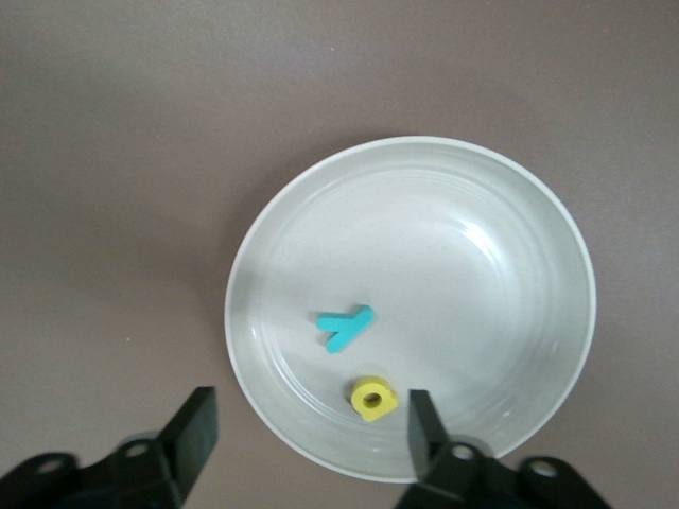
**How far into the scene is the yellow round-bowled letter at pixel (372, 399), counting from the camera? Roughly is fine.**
About 25 centimeters from the camera.

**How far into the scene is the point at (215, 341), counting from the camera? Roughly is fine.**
About 25 centimeters from the camera.

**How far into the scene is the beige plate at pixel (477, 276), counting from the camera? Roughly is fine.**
About 23 centimeters from the camera.

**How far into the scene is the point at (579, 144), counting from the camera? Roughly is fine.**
About 22 centimeters from the camera.

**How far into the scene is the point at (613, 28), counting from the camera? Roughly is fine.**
About 21 centimeters from the camera.

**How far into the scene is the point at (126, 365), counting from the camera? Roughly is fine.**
About 26 centimeters from the camera.

